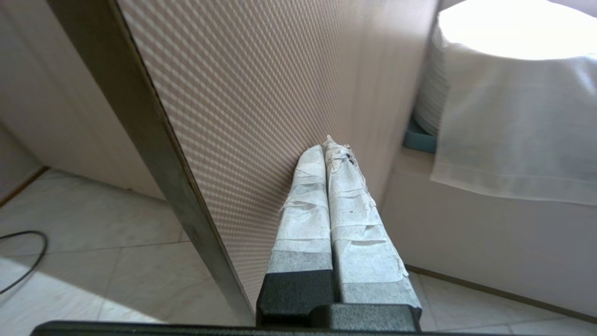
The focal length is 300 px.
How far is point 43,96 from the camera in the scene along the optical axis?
82.2cm

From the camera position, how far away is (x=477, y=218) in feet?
2.121

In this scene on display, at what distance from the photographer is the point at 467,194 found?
614 mm

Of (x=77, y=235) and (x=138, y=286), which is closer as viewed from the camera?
(x=138, y=286)

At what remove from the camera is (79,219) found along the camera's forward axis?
106.7 cm

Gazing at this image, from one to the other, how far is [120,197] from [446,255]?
112.3 centimetres

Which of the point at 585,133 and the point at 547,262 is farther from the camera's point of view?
the point at 547,262

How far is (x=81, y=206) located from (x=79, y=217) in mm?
51

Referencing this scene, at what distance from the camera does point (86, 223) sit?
41.48 inches

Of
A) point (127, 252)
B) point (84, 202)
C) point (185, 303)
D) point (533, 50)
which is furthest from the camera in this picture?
point (84, 202)

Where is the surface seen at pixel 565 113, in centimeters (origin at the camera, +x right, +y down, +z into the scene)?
(43.4, -9.3, 48.1)

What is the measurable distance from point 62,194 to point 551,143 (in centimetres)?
150.4

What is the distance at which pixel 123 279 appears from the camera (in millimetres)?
913

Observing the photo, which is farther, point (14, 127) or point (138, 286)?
point (14, 127)

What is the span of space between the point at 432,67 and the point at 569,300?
697 millimetres

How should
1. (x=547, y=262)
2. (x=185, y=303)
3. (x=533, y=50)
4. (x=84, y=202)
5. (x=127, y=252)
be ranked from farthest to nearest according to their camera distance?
(x=84, y=202) > (x=127, y=252) > (x=185, y=303) > (x=547, y=262) > (x=533, y=50)

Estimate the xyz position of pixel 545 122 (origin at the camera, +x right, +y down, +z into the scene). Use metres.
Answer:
(0.416, -0.080, 0.498)

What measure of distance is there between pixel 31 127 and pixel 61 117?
21.9 cm

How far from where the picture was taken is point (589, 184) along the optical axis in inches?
20.89

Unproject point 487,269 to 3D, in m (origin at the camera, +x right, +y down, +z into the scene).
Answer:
(0.488, 0.256, 0.767)

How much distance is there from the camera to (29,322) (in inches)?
32.71

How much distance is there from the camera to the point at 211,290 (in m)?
0.878

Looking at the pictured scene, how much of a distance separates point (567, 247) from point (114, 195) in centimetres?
136.8
